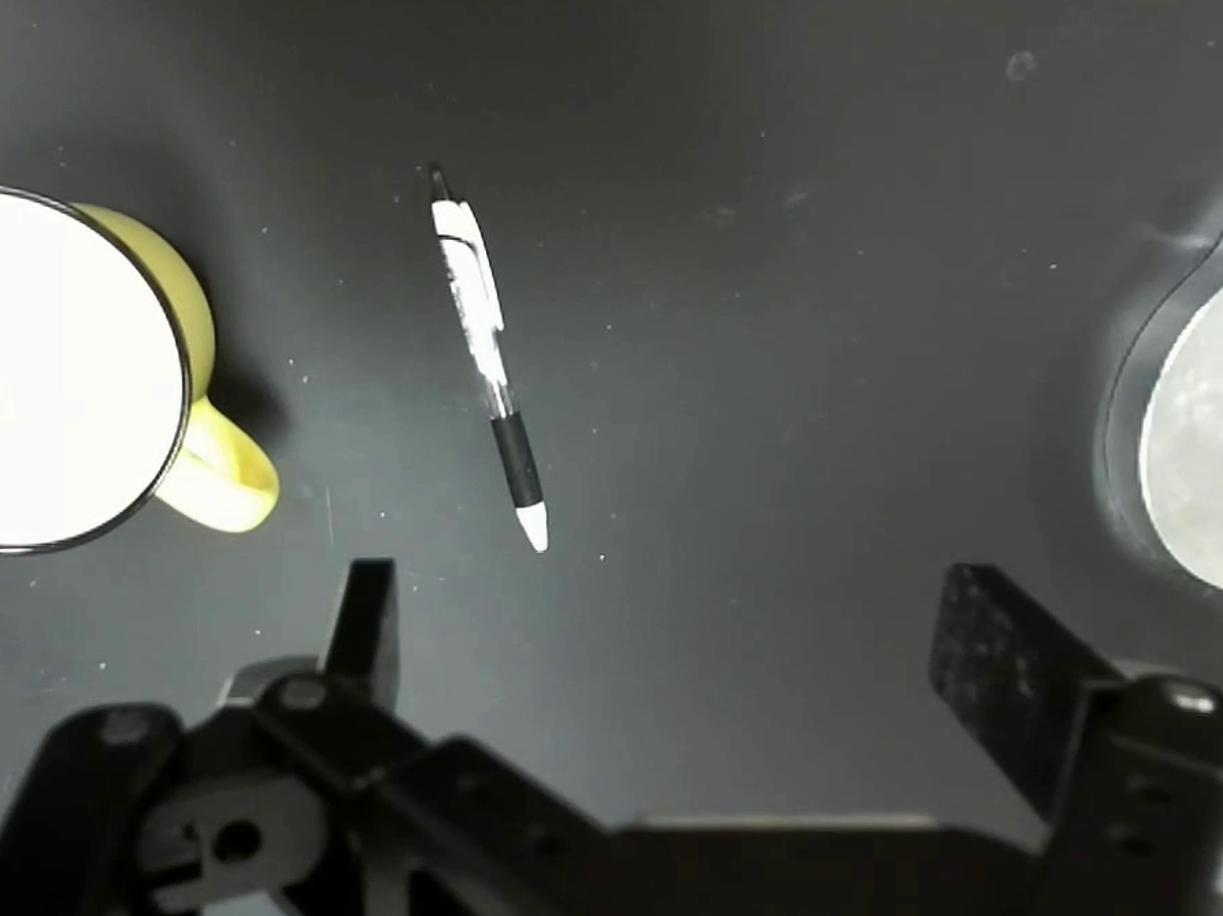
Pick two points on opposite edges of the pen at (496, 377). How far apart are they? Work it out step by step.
Real size ≈ 14.1 cm
Edges: (441, 172), (544, 550)
Apparent size = √((544 - 441)² + (550 - 172)²) = 392 px
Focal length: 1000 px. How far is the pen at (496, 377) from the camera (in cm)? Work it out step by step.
Distance from the camera = focal length × real size / apparent size = 1000 × 14.1 / 392 = 36.0 cm
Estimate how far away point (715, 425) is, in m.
0.376
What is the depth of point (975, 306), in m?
0.375
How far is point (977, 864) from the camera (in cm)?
9.1
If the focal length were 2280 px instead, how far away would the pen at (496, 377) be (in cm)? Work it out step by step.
Distance from the camera = focal length × real size / apparent size = 2280 × 14.1 / 392 = 82.0 cm
